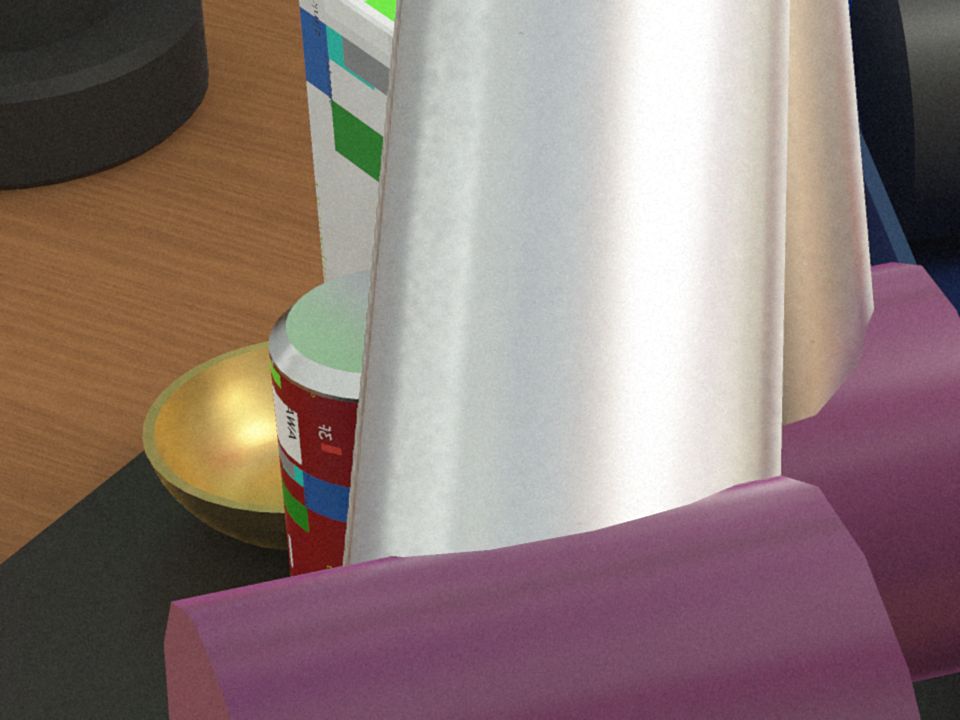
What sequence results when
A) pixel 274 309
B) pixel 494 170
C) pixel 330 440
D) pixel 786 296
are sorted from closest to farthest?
pixel 494 170 → pixel 786 296 → pixel 330 440 → pixel 274 309

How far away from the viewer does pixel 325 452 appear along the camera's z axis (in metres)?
0.928

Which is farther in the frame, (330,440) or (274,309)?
(274,309)

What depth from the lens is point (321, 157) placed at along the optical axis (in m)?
1.006

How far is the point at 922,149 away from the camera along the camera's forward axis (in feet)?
3.808

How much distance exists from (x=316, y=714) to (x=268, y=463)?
23.06 inches

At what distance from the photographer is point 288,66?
1336 millimetres

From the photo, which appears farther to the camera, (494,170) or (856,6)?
(856,6)

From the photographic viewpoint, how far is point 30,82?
1261mm

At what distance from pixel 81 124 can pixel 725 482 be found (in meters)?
0.697

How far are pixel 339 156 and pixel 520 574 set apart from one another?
439 millimetres

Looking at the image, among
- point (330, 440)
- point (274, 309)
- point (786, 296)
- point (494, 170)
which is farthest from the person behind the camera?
point (274, 309)

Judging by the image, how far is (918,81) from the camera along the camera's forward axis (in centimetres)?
115.6

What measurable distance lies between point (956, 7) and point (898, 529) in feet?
1.284

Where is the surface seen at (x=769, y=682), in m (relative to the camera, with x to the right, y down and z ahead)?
(0.037, 0.041, 0.553)

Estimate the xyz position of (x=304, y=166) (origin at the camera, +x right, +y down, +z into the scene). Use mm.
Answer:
(-52, -57, 1281)

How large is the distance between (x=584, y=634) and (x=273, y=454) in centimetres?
58.2

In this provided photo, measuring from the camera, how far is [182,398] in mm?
1124

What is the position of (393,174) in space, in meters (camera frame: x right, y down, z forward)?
(-0.013, -0.027, 0.637)

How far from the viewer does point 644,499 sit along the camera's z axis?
1.912 feet

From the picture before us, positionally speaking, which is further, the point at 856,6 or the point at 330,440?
the point at 856,6

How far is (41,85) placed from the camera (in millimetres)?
1262

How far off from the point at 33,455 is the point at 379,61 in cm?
23.2
